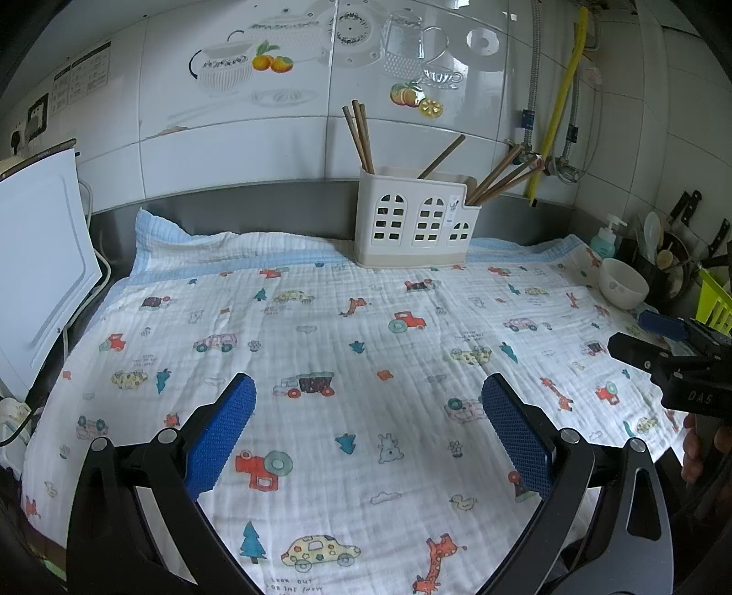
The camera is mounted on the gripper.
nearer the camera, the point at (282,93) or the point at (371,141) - The point at (282,93)
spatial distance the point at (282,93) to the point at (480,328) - 44.4 centimeters
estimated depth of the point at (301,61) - 31.2 centimeters
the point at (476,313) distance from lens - 34.9 centimeters
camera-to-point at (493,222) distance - 54.1 centimeters
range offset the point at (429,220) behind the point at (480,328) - 7.1 centimeters
